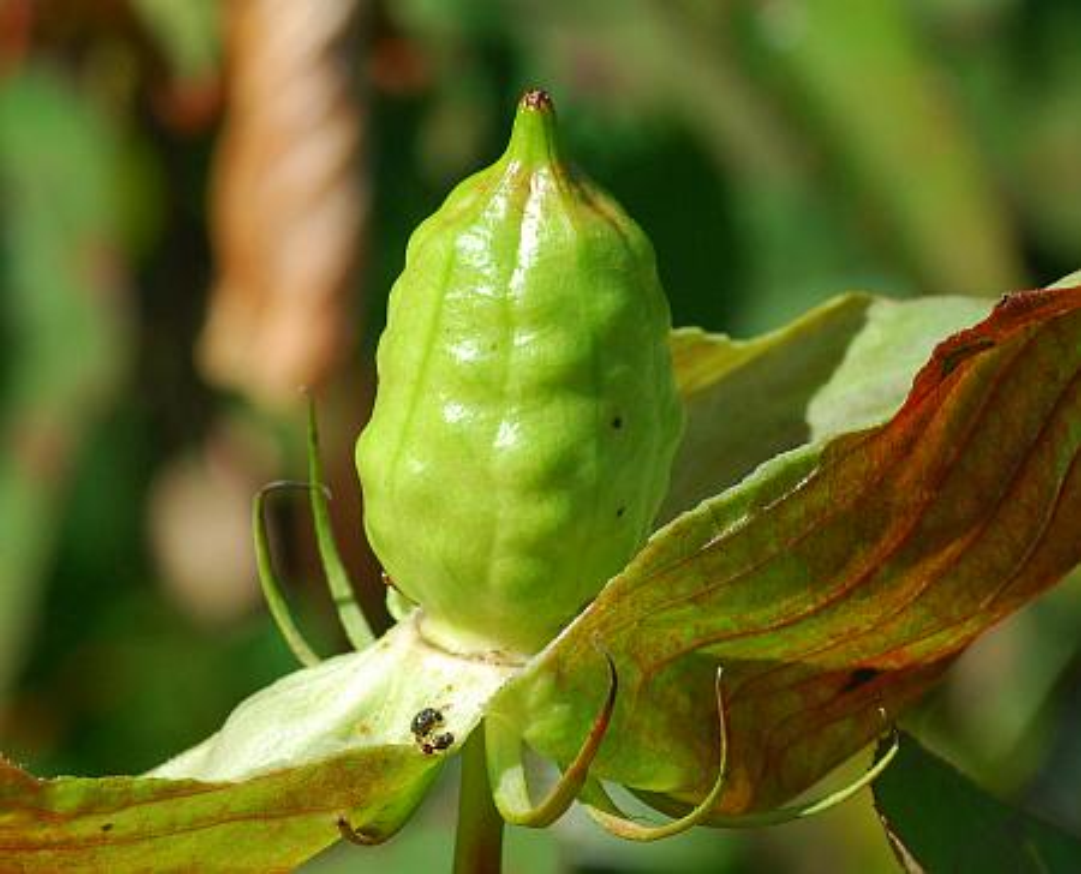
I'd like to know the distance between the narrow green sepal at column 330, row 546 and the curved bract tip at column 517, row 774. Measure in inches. about 0.8 in
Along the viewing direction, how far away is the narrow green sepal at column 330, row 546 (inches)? about 9.7 in
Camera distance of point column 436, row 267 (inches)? about 9.2 in
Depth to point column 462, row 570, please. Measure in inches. about 9.4 in
